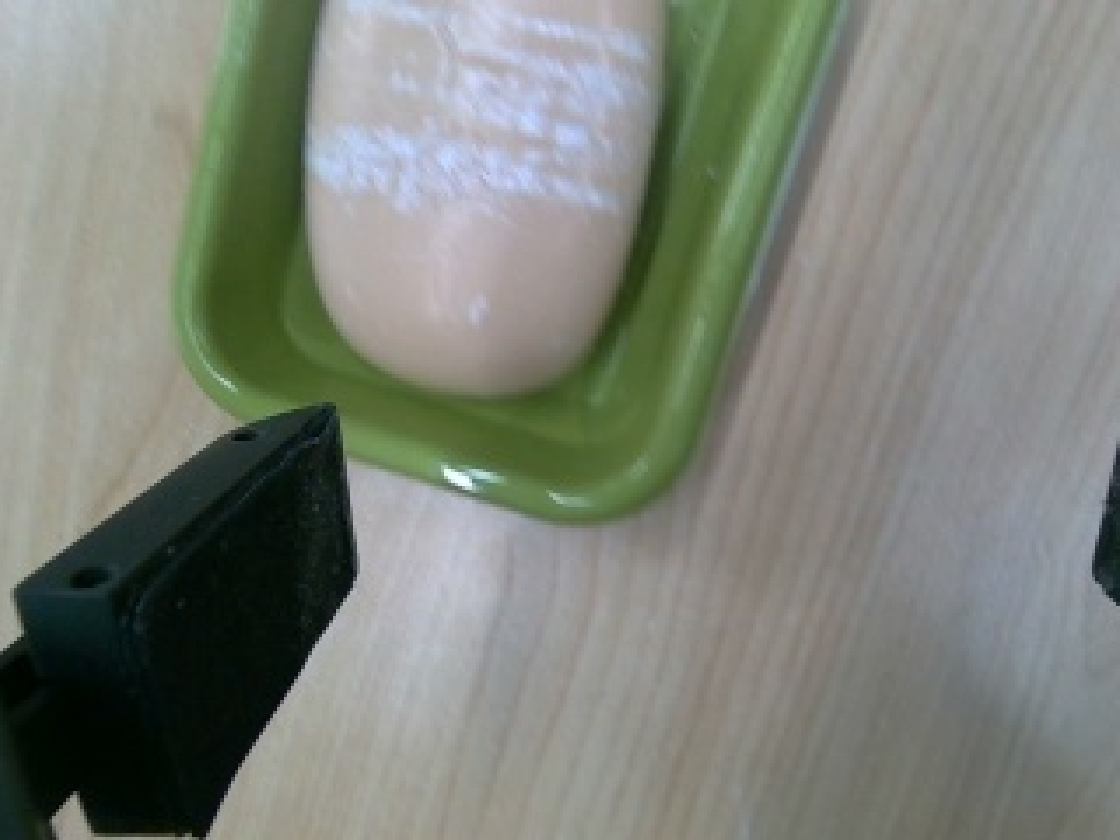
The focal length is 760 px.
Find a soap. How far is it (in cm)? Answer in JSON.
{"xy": [474, 194], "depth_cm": 12.6}
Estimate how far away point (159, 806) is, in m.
0.060
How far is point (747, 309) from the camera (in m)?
0.155
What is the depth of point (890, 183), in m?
0.149
